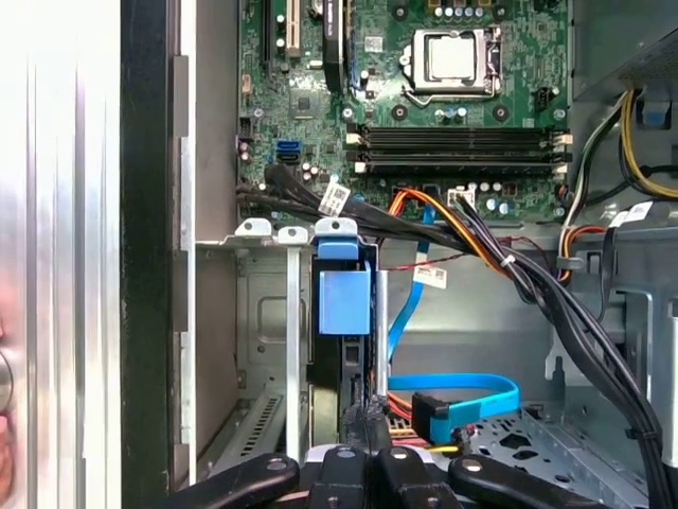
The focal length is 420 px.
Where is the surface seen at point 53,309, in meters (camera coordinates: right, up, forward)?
(-0.231, -0.040, 0.337)

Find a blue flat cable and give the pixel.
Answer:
(457,381)

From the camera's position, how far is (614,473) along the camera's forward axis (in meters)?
0.237

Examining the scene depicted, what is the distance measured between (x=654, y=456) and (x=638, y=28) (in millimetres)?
236

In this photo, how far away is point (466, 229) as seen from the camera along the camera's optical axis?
0.258m

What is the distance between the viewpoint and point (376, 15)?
31.0 cm

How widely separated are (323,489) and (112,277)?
0.304 meters

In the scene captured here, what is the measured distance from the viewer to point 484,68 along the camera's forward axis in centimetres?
30.4

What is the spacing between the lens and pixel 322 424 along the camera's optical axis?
17.9 cm

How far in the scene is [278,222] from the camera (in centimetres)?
32.0

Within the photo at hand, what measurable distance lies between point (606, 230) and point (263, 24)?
279 millimetres

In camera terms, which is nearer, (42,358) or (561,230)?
(561,230)

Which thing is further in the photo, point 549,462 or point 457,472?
point 549,462

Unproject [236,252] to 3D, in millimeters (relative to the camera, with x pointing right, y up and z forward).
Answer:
(-77, 6, 320)

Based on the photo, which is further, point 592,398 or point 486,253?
point 592,398

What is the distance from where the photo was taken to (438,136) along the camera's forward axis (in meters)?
0.303

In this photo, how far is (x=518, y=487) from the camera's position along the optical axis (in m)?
0.099

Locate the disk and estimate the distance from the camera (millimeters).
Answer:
(345, 349), 179 millimeters
